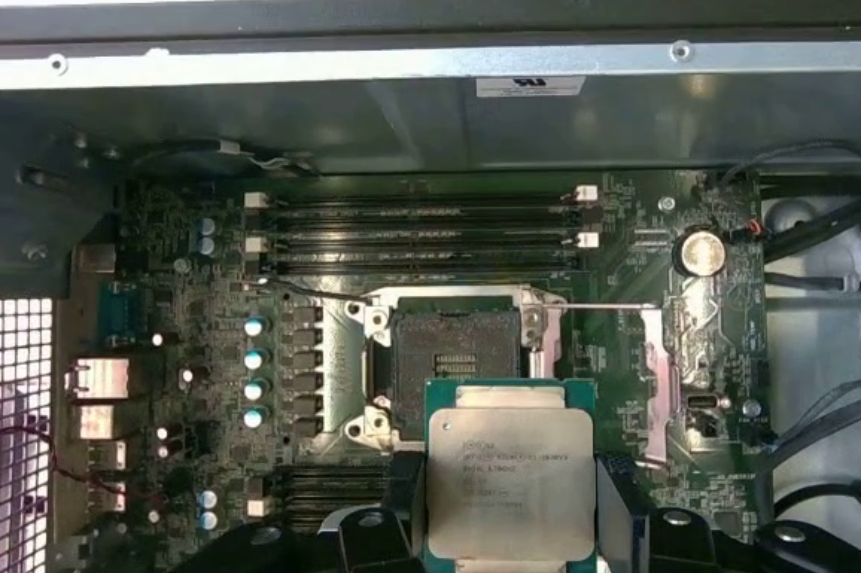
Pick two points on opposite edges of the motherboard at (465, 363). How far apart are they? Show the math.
Physical size ~ 30.2 cm
Edge pixels: (77, 379), (765, 352)
Size in the image = sqrt((765 - 77)**2 + (379 - 352)**2) = 689 px
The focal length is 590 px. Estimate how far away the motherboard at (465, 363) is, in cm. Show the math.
Distance from the camera = focal length * physical size / size in the image = 590 * 30.2 / 689 = 25.9 cm
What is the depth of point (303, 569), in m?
0.10
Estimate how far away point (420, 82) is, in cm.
16.0
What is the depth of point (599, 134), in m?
0.22
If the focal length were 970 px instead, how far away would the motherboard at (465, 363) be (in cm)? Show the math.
Distance from the camera = focal length * physical size / size in the image = 970 * 30.2 / 689 = 42.5 cm
